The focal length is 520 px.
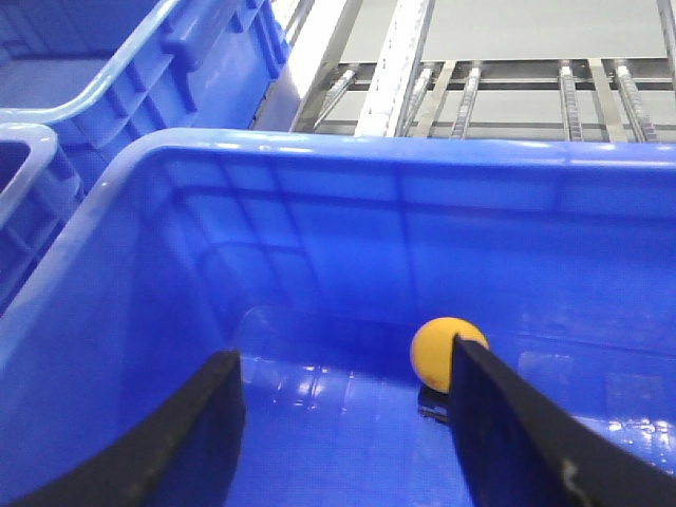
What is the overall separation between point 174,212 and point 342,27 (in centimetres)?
42.7

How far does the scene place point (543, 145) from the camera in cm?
21.3

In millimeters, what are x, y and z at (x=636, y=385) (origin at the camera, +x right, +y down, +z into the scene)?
(167, 81, 296)

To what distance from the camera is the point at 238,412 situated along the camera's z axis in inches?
4.33

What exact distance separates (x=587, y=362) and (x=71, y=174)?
1.047 ft

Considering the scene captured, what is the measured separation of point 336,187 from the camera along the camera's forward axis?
9.86 inches

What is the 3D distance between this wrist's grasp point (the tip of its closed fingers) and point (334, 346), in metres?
0.23

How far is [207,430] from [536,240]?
19.6 centimetres

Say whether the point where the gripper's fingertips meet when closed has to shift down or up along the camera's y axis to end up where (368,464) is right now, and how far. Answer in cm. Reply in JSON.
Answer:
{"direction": "down", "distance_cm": 9.5}

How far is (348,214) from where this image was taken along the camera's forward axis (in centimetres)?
26.5

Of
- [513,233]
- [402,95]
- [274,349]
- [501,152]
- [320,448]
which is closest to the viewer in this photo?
[501,152]

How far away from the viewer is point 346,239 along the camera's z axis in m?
0.28

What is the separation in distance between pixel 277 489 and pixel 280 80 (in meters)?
0.40

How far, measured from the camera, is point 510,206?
23.1 cm

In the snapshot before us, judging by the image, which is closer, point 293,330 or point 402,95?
point 293,330

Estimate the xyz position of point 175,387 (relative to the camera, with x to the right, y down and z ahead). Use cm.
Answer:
(-9.7, 8.5, 30.5)

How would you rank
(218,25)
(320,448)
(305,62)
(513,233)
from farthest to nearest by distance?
(305,62) > (218,25) > (320,448) > (513,233)

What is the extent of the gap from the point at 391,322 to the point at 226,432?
0.25m

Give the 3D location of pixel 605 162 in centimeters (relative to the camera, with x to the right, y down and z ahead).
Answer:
(10.3, -3.1, 20.3)

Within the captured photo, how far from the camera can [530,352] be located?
31.9 centimetres

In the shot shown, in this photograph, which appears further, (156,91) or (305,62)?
(305,62)

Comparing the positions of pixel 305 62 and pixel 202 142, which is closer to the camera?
pixel 202 142

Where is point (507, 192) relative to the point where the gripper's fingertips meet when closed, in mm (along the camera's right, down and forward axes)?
(71, -53, 108)

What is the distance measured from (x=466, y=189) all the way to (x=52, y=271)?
0.18 metres

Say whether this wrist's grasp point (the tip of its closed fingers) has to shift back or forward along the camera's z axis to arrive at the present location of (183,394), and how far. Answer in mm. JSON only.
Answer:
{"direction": "back", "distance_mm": 25}

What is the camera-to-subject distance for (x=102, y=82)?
30.6 centimetres

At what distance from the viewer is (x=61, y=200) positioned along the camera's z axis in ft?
0.95
